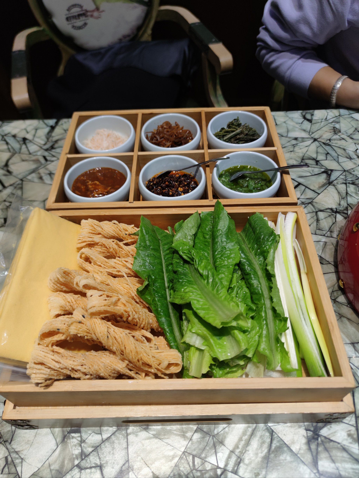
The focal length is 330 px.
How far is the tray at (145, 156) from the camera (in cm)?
49.3
